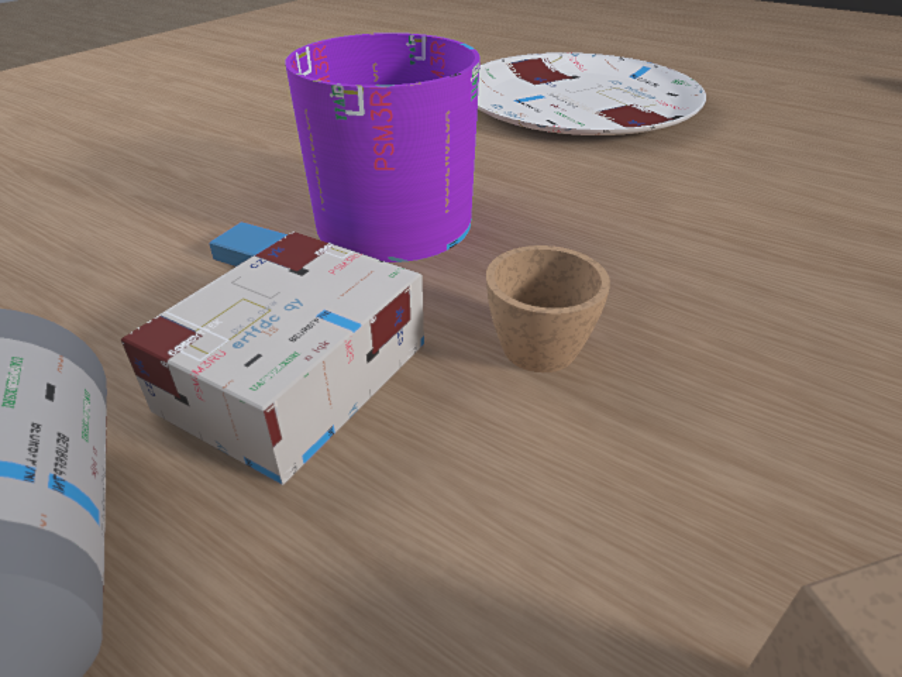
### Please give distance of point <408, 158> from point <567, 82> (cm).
31.5

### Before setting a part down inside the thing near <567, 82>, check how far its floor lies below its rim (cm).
1.1

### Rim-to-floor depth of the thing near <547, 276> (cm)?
3.4

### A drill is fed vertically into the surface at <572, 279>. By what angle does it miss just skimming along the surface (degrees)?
10

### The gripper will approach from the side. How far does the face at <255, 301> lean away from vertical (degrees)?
90

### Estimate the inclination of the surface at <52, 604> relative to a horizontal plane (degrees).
71

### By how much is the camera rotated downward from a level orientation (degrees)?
39

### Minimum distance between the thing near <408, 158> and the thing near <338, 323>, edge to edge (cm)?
3.9

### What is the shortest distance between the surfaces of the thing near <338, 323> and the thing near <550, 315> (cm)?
2.5

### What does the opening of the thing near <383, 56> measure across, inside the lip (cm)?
8.8

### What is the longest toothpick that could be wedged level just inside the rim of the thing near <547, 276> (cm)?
4.2

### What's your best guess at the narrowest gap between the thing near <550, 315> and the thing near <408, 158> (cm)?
6.4

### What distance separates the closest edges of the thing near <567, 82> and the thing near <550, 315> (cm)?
20.0

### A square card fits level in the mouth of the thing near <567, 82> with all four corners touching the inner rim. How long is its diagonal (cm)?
18.9

